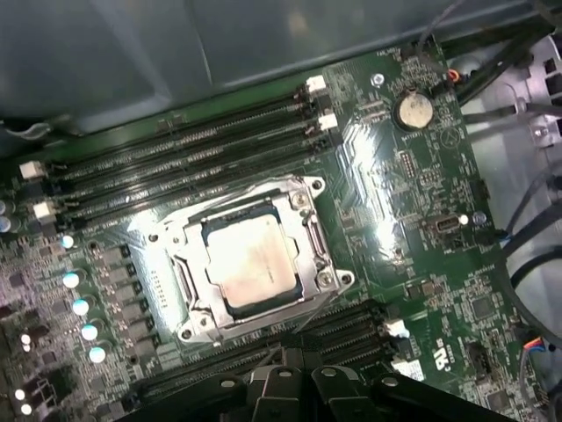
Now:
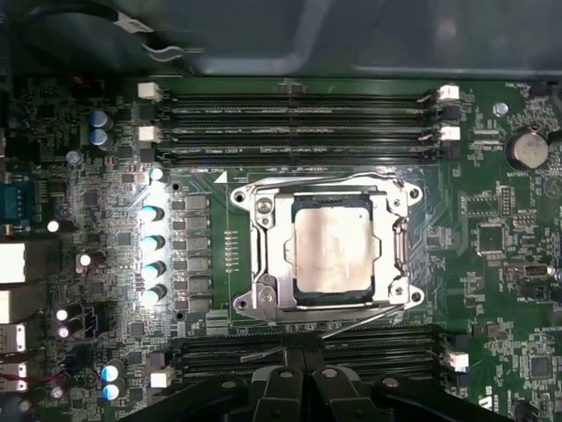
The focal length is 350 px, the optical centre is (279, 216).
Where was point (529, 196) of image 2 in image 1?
[429, 153]
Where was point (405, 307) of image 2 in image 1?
[339, 291]
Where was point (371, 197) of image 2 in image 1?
[274, 201]
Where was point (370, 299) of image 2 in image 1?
[301, 295]
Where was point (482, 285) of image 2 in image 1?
[407, 249]
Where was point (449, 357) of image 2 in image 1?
[386, 327]
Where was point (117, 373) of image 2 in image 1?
out of view
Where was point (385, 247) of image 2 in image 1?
[301, 243]
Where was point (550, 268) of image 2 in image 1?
[461, 217]
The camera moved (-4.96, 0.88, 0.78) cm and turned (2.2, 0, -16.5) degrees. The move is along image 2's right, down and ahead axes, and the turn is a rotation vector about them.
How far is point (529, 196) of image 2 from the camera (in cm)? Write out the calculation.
Same point in image 1: (429, 153)
Lens distortion: small
Corrected for the turn = (429, 153) rotated by (-2.2, 0, 16.5) degrees = (438, 211)
Parallax in x = 438 - 529 = -91 px
Pixels from centre = 438 - 279 = 159 px
Depth = (focal length × move right - pixels from centre × move ahead) / parallax = (350 × (-4.96) - 159 × 0.78) / (-91) = (-1736 - 124.02) / (-91) = -1860.02 / (-91) = 20.4 cm
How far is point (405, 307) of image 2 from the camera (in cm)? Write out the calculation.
Same point in image 1: (339, 291)
Lens distortion: small
Corrected for the turn = (339, 291) rotated by (-2.2, 0, 16.5) degrees = (314, 319)
Parallax in x = 314 - 405 = -91 px
Pixels from centre = 314 - 279 = 35 px
Depth = (focal length × move right - pixels from centre × move ahead) / parallax = (350 × (-4.96) - 35 × 0.78) / (-91) = (-1736 - 27.3) / (-91) = -1763.3 / (-91) = 19.4 cm
